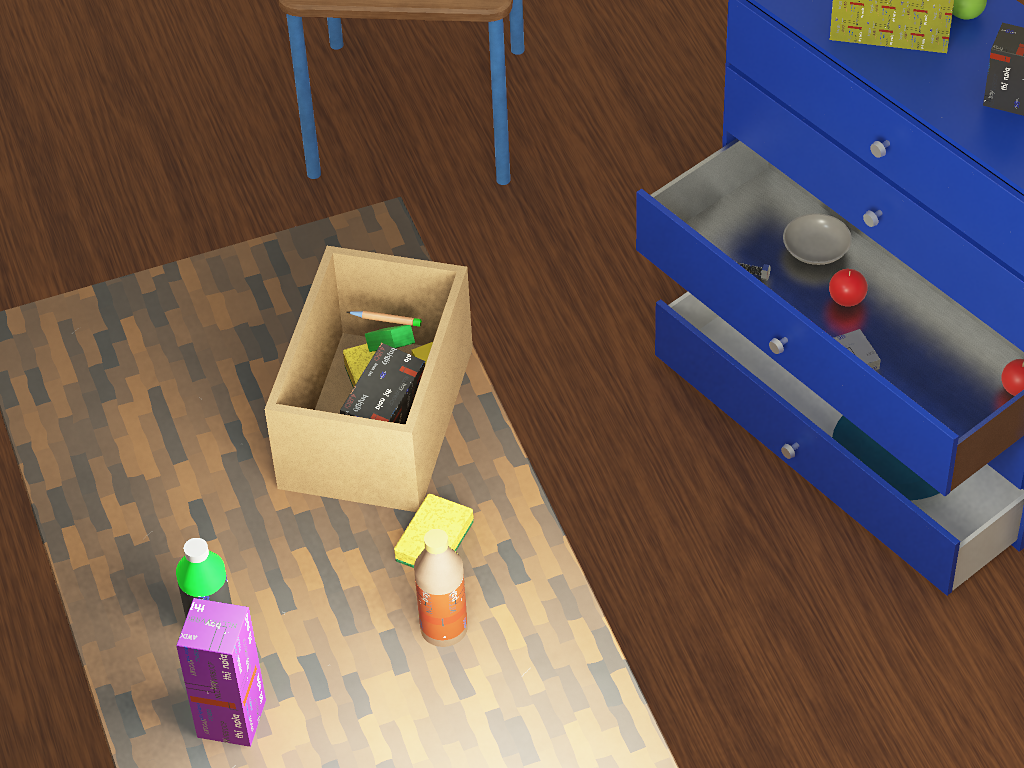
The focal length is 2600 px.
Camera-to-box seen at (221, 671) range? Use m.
3.16m.
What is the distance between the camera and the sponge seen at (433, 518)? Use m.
3.47m.
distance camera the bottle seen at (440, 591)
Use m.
3.27m.
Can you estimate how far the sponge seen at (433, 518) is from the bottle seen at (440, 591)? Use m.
0.21m.
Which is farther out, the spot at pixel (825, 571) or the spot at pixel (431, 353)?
The spot at pixel (825, 571).
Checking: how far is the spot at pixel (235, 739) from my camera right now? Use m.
3.27m.
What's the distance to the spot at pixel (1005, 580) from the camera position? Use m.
4.51m.
